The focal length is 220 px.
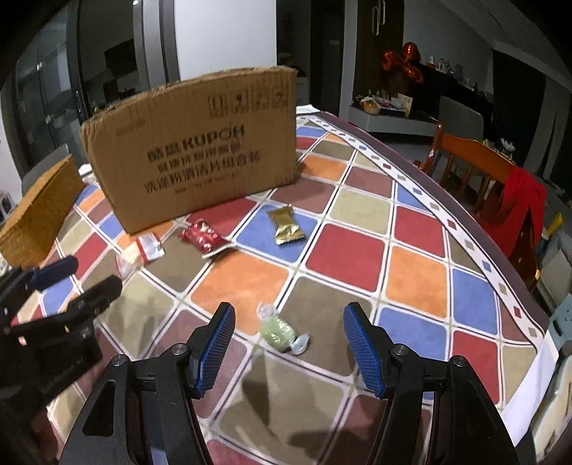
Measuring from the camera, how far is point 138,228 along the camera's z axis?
0.223m

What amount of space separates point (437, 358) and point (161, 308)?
23.8 centimetres

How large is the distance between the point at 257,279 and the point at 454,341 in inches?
7.33

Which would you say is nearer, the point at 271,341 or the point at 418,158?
the point at 271,341

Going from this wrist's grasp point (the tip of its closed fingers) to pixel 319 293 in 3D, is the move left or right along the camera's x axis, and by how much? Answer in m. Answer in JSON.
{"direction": "right", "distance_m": 0.024}

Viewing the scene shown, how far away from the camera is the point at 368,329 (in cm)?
9.0

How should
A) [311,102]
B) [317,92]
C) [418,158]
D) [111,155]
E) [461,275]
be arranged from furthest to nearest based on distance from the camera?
[311,102] → [317,92] → [418,158] → [461,275] → [111,155]

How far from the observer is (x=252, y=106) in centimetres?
18.4

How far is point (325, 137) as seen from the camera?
402 millimetres

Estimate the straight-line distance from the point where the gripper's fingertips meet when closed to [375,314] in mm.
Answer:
79

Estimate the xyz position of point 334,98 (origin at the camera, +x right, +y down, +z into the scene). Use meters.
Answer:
(0.588, -1.917, 2.364)

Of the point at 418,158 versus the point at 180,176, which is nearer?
the point at 180,176

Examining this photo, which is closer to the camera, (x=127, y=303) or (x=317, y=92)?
(x=127, y=303)

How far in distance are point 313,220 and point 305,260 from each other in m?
0.056

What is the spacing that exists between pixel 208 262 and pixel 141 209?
0.356 feet

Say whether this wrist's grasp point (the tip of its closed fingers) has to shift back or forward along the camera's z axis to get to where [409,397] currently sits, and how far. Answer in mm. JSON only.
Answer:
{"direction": "back", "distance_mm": 78}

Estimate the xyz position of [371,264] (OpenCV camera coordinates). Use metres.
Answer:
(0.078, 0.017, 0.197)

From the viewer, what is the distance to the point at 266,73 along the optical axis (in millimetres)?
163

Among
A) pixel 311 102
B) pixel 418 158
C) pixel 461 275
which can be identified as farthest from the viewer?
pixel 311 102

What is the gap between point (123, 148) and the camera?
5.96 inches

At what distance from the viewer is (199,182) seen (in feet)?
0.728

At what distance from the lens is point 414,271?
7.46 inches

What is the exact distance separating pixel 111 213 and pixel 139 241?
0.135 metres

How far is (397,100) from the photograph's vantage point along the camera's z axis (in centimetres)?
189.2

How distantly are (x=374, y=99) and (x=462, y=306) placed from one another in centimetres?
237.1

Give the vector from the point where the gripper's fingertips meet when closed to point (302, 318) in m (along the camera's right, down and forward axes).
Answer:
(0.009, 0.019, 0.034)

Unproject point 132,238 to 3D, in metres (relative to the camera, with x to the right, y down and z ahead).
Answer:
(-0.193, -0.010, 0.222)
